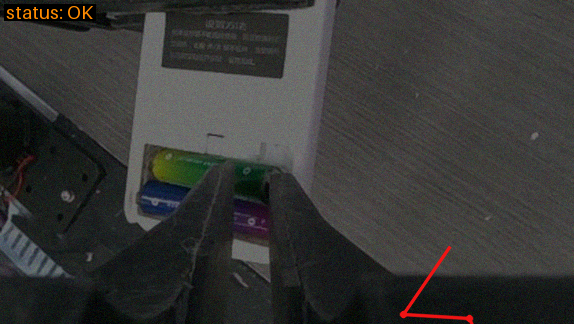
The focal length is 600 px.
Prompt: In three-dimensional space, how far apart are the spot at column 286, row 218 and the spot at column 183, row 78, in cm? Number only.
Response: 7.2

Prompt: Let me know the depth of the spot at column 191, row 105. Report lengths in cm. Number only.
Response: 16.5

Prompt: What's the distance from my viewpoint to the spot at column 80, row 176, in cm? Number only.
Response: 48.5

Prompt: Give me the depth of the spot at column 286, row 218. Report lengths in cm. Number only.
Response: 10.9

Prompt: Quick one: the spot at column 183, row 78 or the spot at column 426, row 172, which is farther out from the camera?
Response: spot at column 426, row 172

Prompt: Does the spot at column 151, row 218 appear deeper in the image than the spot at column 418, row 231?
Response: no

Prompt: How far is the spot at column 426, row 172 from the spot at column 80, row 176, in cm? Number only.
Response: 27.6

